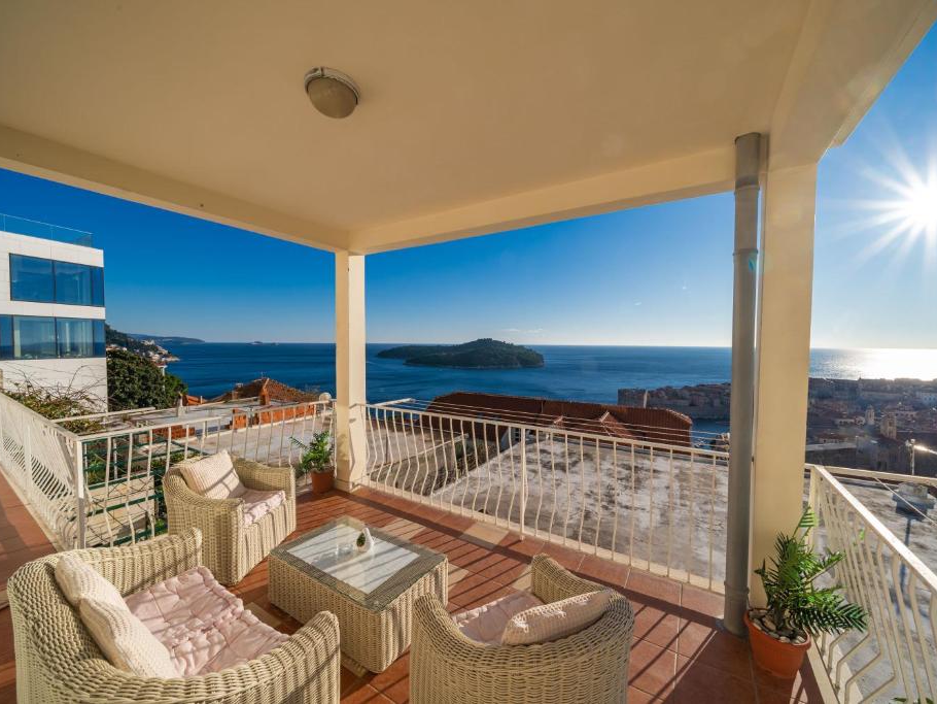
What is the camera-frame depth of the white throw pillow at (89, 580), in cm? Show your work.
Edges: (63, 554), (123, 606)
True span parallel to the image plane ≈ 26.4 cm
Span in the image = √((123 − 63)² + (606 − 554)²) = 79 px
Focal length ≈ 370 px
Distance = focal length × true span ÷ span in the image = 370 × 26.4 ÷ 79 = 123.6 cm
